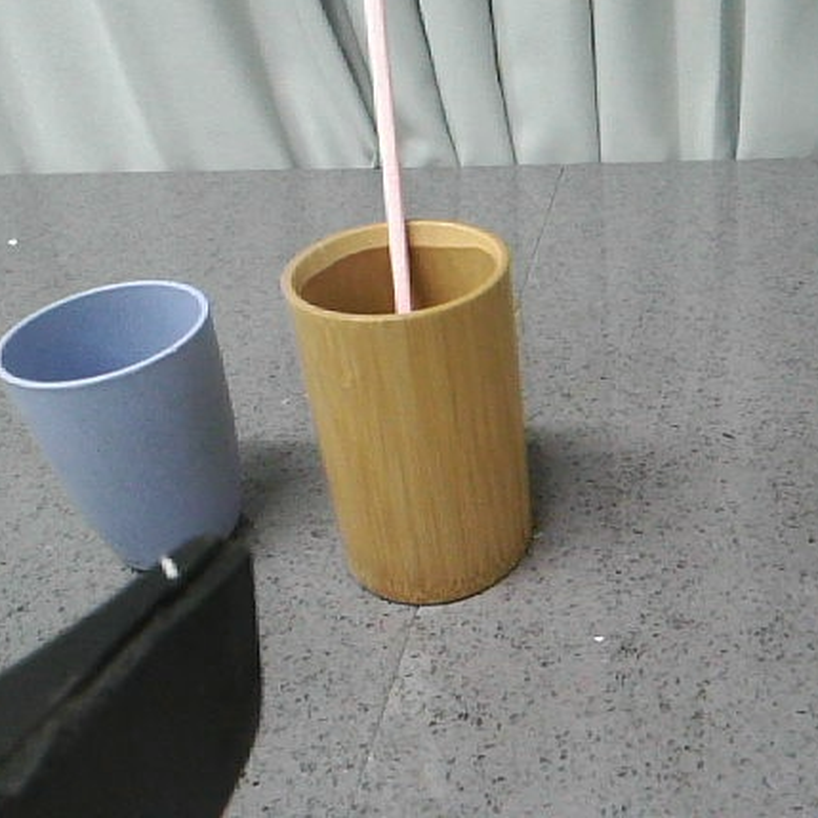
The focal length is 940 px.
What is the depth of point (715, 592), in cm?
36.5
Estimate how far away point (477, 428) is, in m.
0.337
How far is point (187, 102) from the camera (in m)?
0.795
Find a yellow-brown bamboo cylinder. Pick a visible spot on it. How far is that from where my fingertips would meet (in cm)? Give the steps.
Where the fingertips would meet: at (557, 596), depth: about 11.7 cm
Yellow-brown bamboo cylinder: at (416, 407), depth: about 32.2 cm
Forward = object depth - fingertip depth = 32.2 - 11.7 = 20.5 cm
Right of the fingertips: about -4.3 cm
Down from the fingertips: about -0.8 cm
Straight-line distance = sqrt(forward^2 + right^2 + down^2) = sqrt(20.5^2 + (-4.3)^2 + (-0.8)^2) = 21.0 cm
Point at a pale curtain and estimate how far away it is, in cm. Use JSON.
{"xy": [788, 18], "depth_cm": 68.8}
